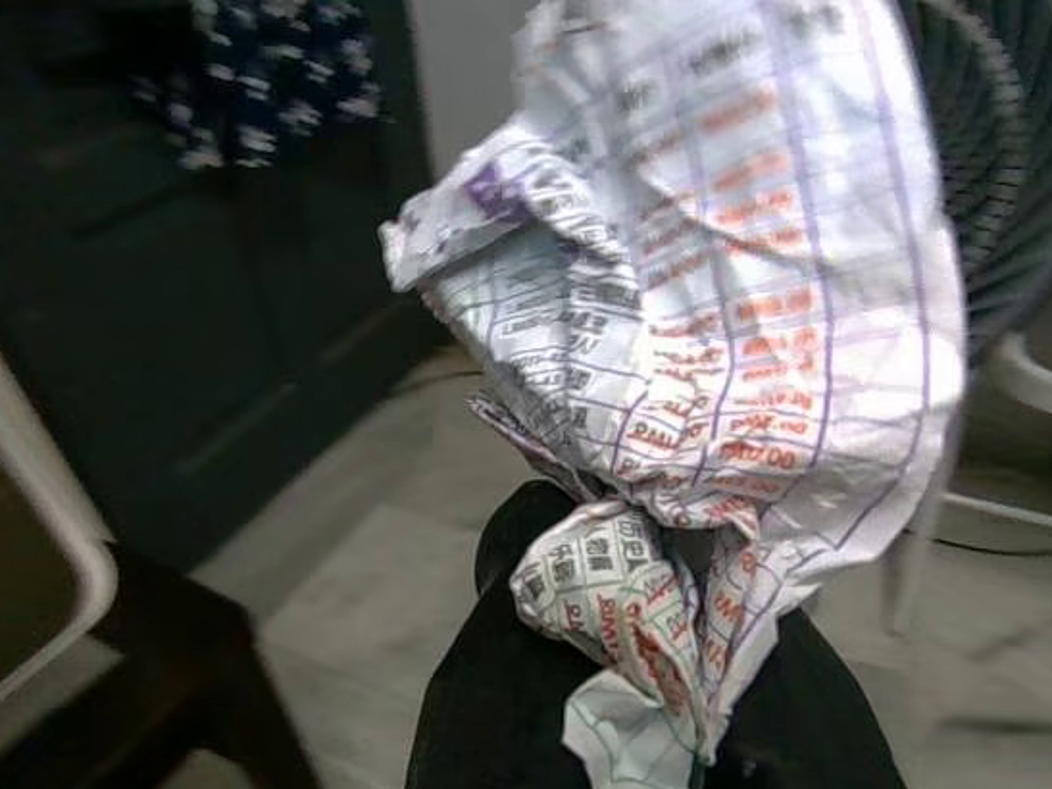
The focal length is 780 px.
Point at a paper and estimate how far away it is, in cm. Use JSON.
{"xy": [691, 264], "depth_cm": 7.0}
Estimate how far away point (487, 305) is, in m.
0.08
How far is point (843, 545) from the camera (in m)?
0.07
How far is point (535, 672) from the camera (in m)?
0.06
